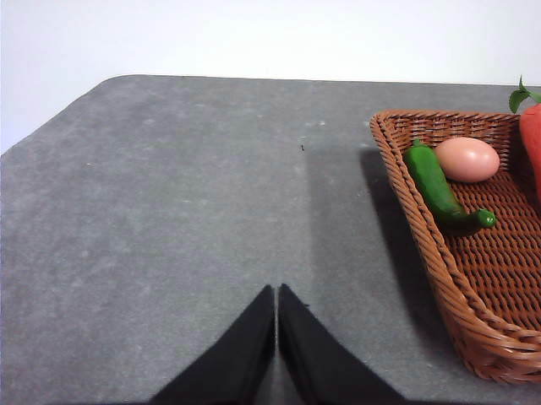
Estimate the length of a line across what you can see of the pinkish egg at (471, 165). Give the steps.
Real span ≈ 4.9 cm
Endpoints: (458, 136), (479, 181)
Span in pixels = sqrt((479 - 458)^2 + (181 - 136)^2) = 50 px
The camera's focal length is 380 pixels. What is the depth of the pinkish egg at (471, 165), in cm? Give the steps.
Depth = focal length * real span / span in pixels = 380 * 4.9 / 50 = 37.2 cm
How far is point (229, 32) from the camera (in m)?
0.70
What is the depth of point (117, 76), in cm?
74.5
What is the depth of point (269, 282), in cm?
29.1
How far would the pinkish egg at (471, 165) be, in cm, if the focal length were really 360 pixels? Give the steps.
Depth = focal length * real span / span in pixels = 360 * 4.9 / 50 = 35.3 cm
